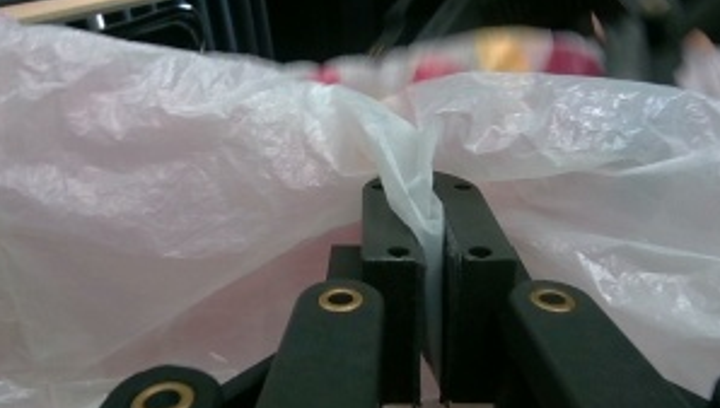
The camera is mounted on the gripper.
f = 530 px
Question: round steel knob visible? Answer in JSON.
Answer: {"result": false}

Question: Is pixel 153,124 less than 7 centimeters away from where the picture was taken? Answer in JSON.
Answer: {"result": false}

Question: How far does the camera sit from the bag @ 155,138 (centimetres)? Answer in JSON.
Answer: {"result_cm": 13.9}

